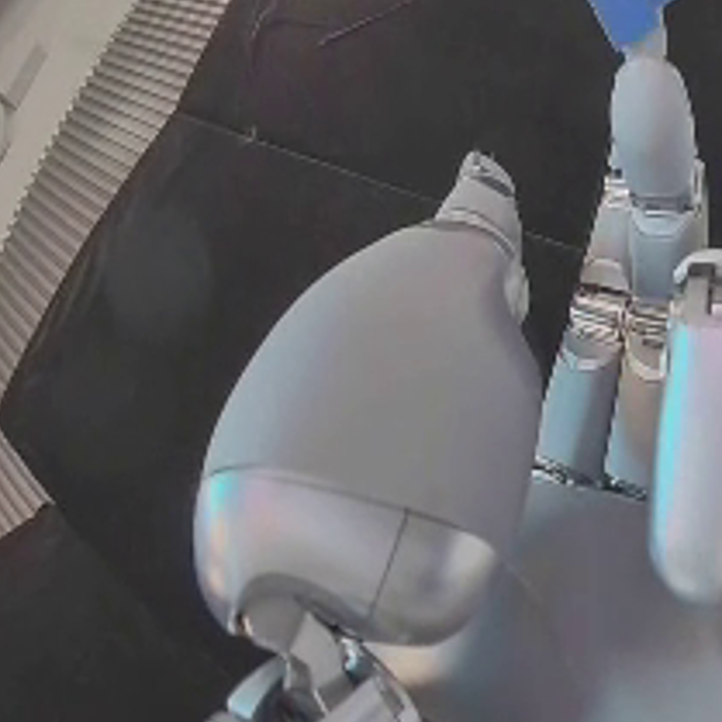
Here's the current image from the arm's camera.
**Question:** Depth estimate for pixel [326, 46], please.
(1) 524 millimetres
(2) 1043 millimetres
**Answer:** 2

**Question:** Give the 3D distance separating pixel [226, 146] and pixel [340, 1].
(1) 413 millimetres
(2) 57 millimetres
(3) 110 millimetres
(4) 213 millimetres
**Answer:** 1

**Question:** Using depth, how far is pixel [385, 177] from pixel [367, 5]?
(1) 411 millimetres
(2) 866 millimetres
**Answer:** 1

**Question:** Find the depth of pixel [226, 146].
(1) 1074 millimetres
(2) 1607 millimetres
(3) 2404 millimetres
**Answer:** 1

